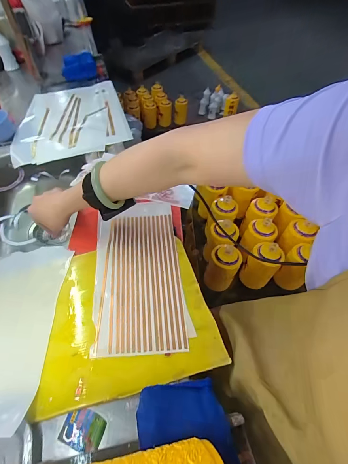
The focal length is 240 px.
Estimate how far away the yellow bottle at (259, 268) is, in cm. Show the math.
Endpoints: (277, 244), (244, 286)
Actual span ~ 16.5 cm
Apparent span = sqrt((277 - 244)**2 + (286 - 244)**2) = 53 px
Distance from the camera = focal length * actual span / apparent span = 240 * 16.5 / 53 = 74.7 cm
